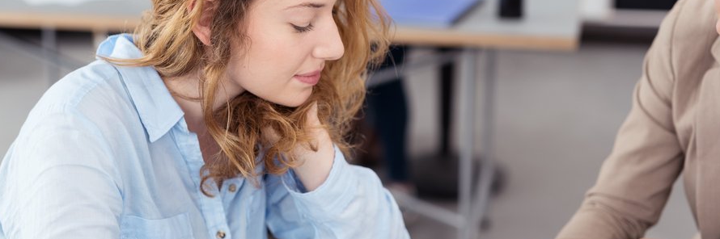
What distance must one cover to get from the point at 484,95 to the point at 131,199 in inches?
78.8

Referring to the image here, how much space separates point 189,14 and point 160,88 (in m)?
0.10

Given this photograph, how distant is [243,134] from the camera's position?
1.11 metres

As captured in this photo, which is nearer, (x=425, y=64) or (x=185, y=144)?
(x=185, y=144)

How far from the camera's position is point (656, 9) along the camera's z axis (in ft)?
15.3

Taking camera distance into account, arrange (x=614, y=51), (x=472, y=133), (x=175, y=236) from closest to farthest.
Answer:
(x=175, y=236)
(x=472, y=133)
(x=614, y=51)

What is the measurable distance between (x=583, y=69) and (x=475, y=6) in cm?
211

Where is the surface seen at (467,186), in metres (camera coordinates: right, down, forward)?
(0.27, 0.17, 2.57)

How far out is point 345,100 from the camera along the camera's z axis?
4.11 ft

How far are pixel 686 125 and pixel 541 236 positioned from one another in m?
1.58

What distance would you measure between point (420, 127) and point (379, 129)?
2.60ft

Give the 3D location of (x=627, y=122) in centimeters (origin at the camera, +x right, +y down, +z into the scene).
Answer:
(35, 0, 133)

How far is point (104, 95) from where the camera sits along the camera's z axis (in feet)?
3.33

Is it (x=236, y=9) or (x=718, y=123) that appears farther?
(x=718, y=123)

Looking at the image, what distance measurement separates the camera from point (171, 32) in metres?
1.03

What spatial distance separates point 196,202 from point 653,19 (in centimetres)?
390

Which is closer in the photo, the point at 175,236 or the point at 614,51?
the point at 175,236

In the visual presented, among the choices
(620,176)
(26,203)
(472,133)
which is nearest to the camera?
(26,203)

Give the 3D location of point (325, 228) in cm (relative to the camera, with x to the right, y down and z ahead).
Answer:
(-4, 12, 116)

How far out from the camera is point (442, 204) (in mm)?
3034

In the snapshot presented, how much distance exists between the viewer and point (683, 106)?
126 centimetres

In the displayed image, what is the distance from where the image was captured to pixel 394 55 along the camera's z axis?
3056mm

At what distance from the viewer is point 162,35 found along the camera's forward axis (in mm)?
1041
